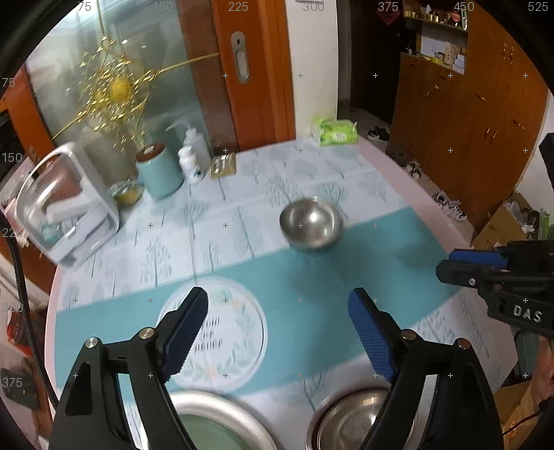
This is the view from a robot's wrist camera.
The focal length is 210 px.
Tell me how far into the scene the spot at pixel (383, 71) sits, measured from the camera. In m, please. 1.720m
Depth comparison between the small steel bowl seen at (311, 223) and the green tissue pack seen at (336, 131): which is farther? the green tissue pack
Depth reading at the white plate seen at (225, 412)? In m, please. 0.216m
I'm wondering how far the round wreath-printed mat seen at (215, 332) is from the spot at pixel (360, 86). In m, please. 3.346m
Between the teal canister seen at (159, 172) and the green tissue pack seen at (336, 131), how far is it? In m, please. 0.524m
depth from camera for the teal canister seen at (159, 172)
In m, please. 0.481m
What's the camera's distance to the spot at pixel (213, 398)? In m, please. 0.229m
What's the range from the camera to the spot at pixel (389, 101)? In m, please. 1.996m
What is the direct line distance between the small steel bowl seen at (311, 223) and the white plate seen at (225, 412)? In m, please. 0.347m
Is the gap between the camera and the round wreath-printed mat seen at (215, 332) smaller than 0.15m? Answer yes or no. no
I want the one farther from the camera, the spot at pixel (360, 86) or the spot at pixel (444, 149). the spot at pixel (360, 86)
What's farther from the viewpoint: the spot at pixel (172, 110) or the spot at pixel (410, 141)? the spot at pixel (410, 141)
